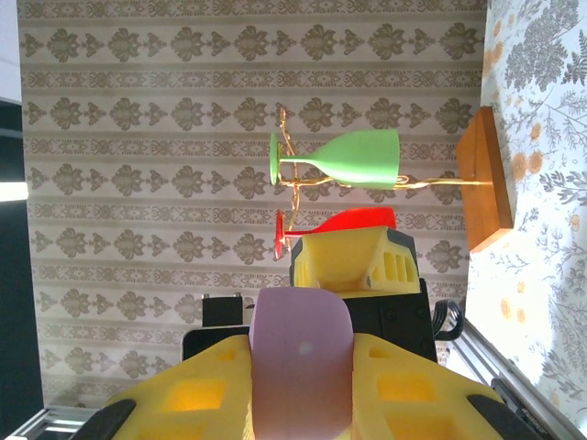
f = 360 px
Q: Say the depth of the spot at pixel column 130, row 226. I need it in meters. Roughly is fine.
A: Roughly 0.79 meters from the viewpoint.
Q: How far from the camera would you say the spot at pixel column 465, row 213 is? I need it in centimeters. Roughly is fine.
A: Roughly 63 centimeters from the viewpoint.
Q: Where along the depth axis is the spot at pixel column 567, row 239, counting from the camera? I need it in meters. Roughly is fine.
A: Maybe 0.39 meters.
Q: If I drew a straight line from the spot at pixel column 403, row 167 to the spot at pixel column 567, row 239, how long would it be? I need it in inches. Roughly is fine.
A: Roughly 15 inches.
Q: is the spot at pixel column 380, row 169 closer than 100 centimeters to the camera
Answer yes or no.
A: yes
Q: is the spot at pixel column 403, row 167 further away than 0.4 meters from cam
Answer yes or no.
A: yes
